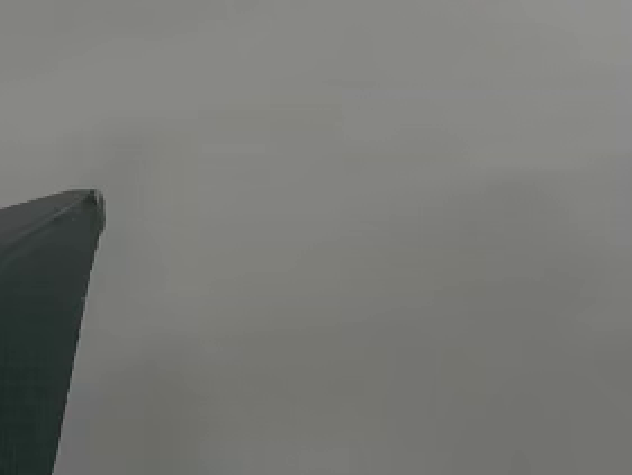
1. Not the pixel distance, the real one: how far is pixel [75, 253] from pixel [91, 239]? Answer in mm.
6 mm
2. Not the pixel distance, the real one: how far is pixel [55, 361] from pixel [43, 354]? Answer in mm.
4 mm
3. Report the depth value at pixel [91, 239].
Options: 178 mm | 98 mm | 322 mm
98 mm
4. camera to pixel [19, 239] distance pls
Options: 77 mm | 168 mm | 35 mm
77 mm
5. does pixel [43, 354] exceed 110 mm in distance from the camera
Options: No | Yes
No
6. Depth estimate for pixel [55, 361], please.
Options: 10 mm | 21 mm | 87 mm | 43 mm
87 mm
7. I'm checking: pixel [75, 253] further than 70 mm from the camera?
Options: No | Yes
Yes
